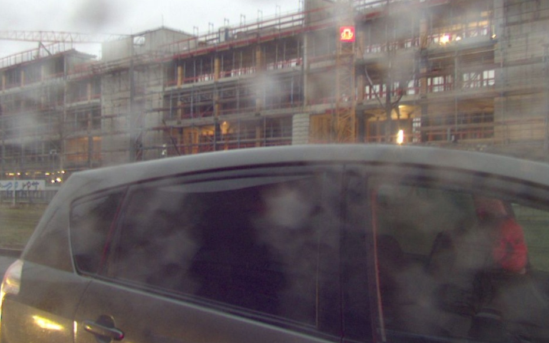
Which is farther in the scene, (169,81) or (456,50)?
(169,81)

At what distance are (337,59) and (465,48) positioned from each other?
9358 millimetres

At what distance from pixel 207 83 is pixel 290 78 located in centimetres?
1029

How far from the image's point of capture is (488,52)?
47071 mm

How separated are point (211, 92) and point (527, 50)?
99.9ft

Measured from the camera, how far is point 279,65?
55839 mm

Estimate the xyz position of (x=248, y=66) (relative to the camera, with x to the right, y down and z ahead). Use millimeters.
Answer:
(-3137, -11581, 67125)

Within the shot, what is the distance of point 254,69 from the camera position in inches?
2269

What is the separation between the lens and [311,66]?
175 ft

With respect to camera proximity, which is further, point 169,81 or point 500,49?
point 169,81

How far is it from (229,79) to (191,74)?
11.1m

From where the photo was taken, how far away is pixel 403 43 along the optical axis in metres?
10.5

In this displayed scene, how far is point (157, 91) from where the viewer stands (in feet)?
214

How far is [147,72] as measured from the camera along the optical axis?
6635 cm

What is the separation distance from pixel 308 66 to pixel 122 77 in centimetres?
2596

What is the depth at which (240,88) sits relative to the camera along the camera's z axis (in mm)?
59925

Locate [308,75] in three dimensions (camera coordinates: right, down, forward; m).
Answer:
(2.93, -8.45, 54.04)

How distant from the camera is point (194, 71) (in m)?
68.7

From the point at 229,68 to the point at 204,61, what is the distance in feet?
10.4

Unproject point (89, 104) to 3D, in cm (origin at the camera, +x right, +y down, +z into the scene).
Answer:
(-2368, -829, 7285)
